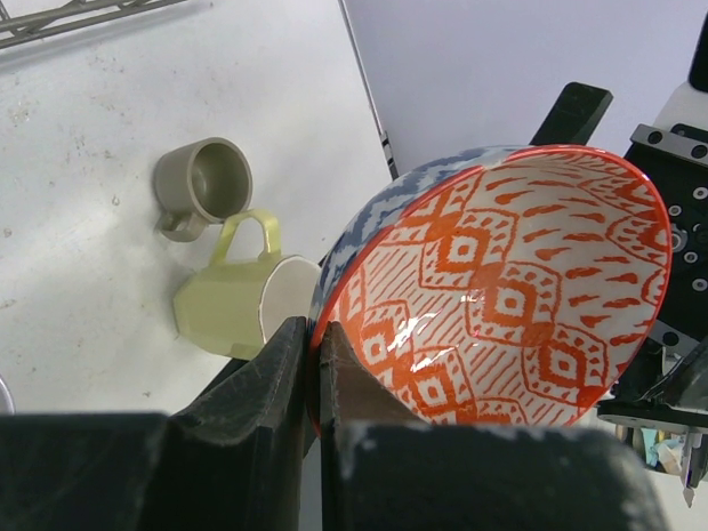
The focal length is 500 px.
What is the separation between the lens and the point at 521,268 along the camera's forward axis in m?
0.181

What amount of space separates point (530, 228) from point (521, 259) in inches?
0.50

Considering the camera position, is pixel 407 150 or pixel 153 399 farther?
pixel 407 150

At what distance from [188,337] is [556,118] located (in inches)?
12.14

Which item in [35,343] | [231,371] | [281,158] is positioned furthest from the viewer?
[281,158]

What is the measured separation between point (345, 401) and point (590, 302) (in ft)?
0.404

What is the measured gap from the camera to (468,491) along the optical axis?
0.031 meters

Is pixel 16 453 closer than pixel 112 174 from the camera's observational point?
Yes

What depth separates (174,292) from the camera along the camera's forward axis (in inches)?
15.86

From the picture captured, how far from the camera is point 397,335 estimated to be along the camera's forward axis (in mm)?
185

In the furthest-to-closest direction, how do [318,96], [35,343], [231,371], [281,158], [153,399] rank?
[318,96] → [281,158] → [231,371] → [153,399] → [35,343]

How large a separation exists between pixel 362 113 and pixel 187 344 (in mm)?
393

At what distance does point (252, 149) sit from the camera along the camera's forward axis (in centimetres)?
48.4

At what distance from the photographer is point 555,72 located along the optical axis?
2.050ft

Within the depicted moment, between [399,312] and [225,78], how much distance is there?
0.358 metres

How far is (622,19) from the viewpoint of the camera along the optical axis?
56.5 centimetres

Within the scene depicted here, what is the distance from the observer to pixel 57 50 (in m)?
0.325

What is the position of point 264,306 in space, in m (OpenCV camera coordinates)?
(-0.061, 0.028, 0.334)

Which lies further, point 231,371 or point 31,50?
point 231,371

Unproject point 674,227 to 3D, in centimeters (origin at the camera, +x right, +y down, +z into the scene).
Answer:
(14.9, -1.8, 23.5)

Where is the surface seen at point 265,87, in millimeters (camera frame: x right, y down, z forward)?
(-90, -181, 500)

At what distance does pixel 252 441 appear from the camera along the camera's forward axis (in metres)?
0.058

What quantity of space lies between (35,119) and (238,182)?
0.148 m
